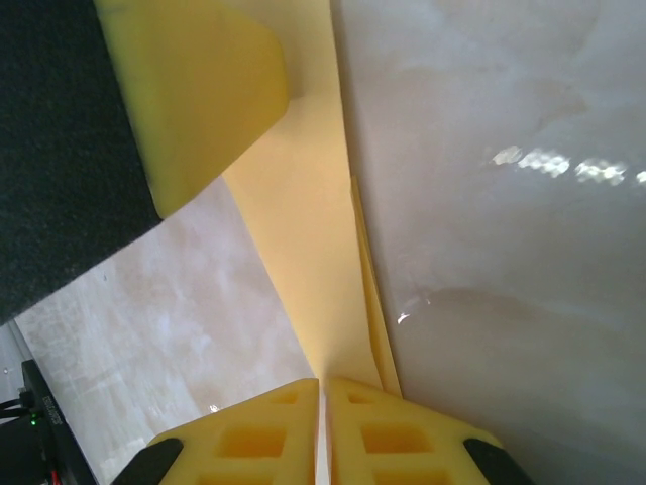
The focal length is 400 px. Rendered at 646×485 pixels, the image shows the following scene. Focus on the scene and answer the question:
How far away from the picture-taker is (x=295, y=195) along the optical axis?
88 millimetres

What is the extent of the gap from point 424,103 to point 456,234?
0.076 feet

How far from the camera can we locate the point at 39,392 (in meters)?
0.339

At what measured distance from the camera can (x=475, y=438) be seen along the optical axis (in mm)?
63

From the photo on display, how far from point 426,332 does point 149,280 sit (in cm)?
12.3

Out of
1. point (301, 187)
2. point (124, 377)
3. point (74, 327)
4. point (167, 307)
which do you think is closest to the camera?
point (301, 187)

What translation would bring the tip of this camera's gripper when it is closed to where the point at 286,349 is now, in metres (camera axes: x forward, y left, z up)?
(0.010, 0.010, 0.009)

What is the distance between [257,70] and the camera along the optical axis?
0.231 ft

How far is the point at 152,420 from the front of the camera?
18.0cm

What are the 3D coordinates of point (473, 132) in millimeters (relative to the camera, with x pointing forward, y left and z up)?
(63, -24, 18)

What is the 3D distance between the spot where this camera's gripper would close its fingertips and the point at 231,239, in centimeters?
5.1

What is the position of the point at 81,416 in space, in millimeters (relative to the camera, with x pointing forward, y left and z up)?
(281, 174, -122)

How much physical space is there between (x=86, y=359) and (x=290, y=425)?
0.233 metres

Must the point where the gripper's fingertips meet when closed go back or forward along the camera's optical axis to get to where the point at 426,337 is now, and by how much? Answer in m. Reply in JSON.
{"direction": "back", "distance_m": 0.019}

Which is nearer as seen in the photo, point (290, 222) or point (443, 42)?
point (443, 42)

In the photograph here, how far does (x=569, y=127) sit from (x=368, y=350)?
0.172ft

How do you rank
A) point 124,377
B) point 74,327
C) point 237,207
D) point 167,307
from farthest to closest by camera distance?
point 74,327 → point 124,377 → point 167,307 → point 237,207

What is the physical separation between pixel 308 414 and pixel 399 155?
0.165 ft

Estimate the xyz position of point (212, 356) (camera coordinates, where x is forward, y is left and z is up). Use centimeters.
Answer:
(13.2, 3.7, -3.6)

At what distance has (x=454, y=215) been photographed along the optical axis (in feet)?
0.221

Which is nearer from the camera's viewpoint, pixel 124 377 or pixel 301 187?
pixel 301 187

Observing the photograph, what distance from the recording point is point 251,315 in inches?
4.44

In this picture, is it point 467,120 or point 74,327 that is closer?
point 467,120

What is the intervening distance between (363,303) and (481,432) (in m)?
0.031

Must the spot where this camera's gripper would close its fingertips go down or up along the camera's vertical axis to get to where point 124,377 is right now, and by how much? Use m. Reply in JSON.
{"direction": "down", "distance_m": 0.030}

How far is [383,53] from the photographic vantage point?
72 mm

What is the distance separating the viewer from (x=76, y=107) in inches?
1.59
